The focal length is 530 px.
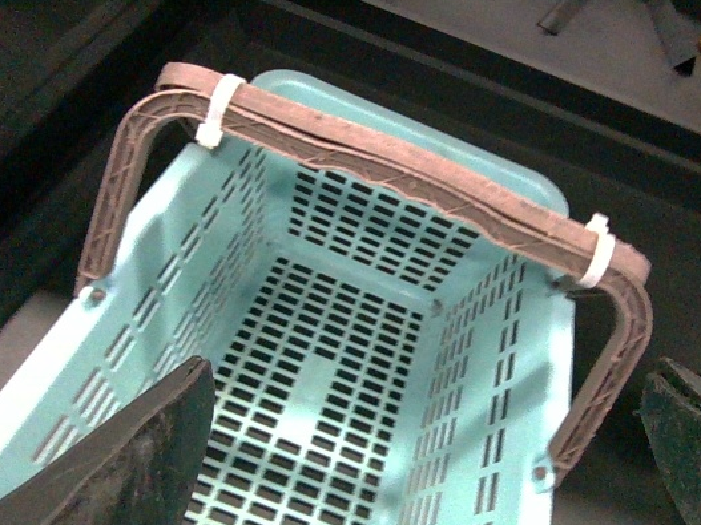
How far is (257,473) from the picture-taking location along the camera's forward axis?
43.8 cm

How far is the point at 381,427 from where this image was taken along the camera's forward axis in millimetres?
485

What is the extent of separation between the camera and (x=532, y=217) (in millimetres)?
253

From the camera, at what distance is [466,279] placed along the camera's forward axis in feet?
1.741

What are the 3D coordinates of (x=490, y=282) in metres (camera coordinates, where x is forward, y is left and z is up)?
(0.489, -0.130, -0.019)

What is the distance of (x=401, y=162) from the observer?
0.820 feet

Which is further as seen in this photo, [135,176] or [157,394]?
[135,176]

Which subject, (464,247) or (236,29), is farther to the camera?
(236,29)

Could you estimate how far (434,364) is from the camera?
1.729 ft

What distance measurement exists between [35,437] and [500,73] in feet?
2.653

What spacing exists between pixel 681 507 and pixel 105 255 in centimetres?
27.8

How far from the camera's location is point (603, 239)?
25.9cm

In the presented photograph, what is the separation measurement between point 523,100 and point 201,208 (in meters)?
0.570

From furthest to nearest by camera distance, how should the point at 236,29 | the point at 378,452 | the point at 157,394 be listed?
1. the point at 236,29
2. the point at 378,452
3. the point at 157,394

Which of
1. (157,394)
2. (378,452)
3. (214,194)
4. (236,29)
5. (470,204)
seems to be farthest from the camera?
(236,29)

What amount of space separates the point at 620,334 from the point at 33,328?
456 millimetres

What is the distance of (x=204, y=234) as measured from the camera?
0.398 meters

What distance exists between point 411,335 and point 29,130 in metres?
0.426

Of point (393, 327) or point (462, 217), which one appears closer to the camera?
point (462, 217)

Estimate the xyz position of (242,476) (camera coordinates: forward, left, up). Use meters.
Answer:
(0.434, 0.087, -0.174)

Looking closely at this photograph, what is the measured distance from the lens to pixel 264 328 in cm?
52.1

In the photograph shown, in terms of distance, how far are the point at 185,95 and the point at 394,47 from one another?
1.889ft

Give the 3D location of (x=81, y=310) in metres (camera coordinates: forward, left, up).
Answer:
(0.294, 0.146, -0.026)
